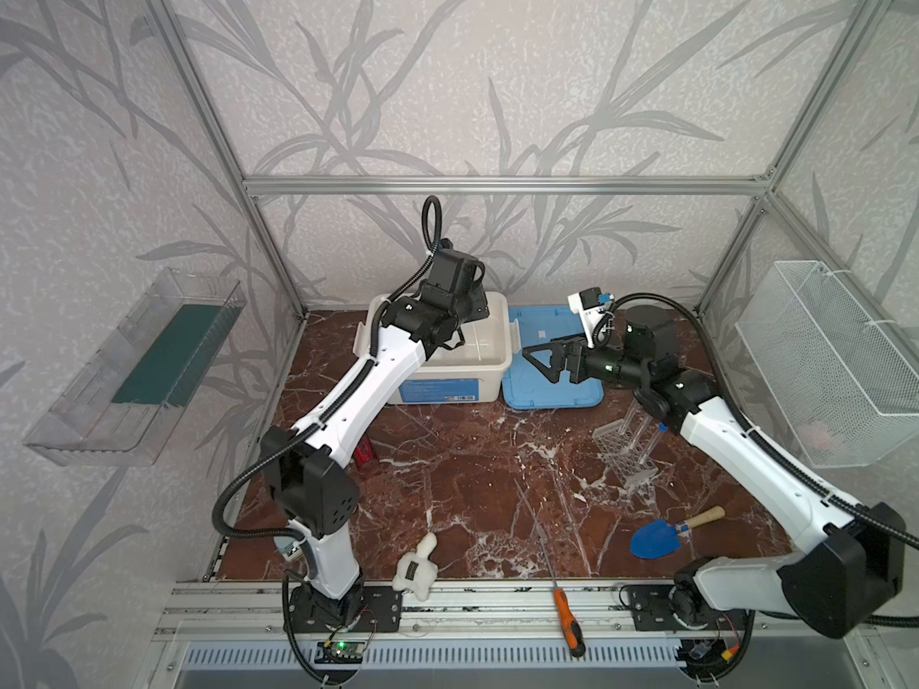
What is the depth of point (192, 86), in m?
0.789
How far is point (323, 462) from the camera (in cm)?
44.6
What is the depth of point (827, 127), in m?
0.836
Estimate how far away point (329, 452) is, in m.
0.458
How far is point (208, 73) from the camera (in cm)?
80.2
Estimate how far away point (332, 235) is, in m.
1.084
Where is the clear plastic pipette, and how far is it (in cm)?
(540, 530), 84.0 cm
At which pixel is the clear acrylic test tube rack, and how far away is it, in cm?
(629, 445), 93.8 cm
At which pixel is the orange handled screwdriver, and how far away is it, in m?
(572, 634), 0.706 m
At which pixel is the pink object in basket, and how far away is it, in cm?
(817, 434), 73.9 cm
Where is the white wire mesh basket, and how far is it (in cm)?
(854, 400), 62.8 cm
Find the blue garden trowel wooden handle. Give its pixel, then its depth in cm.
(656, 539), 84.1 cm
